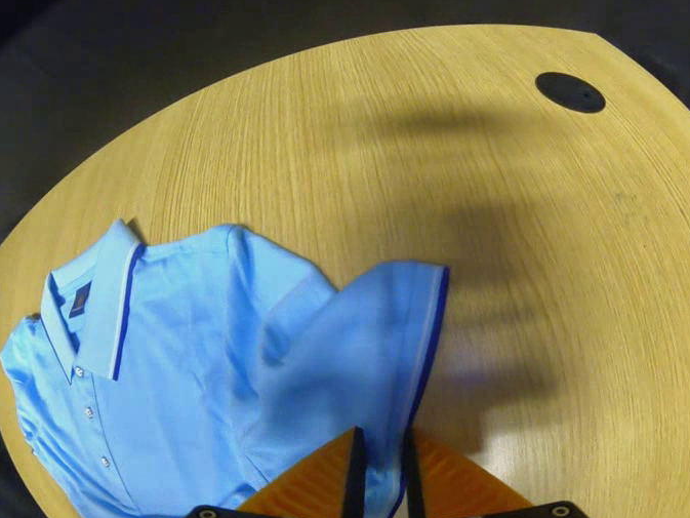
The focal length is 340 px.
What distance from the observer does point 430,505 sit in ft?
0.215

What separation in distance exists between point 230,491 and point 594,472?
0.584 ft

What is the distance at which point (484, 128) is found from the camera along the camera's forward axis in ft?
0.522

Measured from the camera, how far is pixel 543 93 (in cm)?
15.8

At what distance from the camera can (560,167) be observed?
14.0 cm

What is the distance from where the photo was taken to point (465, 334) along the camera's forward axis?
0.126 m

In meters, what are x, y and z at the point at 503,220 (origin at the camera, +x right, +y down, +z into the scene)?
(0.073, -0.022, 0.139)

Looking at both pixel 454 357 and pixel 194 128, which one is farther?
pixel 194 128

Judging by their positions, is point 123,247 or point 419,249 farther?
point 123,247

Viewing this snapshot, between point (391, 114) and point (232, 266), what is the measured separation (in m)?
0.133

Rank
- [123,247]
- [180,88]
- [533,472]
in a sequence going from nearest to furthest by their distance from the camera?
[533,472] < [123,247] < [180,88]

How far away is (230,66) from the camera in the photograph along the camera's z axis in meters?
0.243

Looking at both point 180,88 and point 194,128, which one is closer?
point 194,128

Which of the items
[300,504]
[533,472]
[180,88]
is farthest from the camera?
[180,88]

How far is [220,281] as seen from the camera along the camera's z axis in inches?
6.45

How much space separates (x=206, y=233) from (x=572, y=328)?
0.637 ft

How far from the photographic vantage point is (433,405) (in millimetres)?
120

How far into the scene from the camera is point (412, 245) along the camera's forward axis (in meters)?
0.146

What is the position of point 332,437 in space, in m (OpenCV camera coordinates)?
(-0.007, 0.083, 0.117)

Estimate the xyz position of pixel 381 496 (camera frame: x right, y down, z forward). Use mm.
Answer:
(12, 109, 100)

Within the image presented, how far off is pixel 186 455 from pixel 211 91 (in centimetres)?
31.1

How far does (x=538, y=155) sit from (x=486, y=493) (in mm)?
175

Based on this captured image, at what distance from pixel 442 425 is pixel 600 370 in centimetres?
7.6
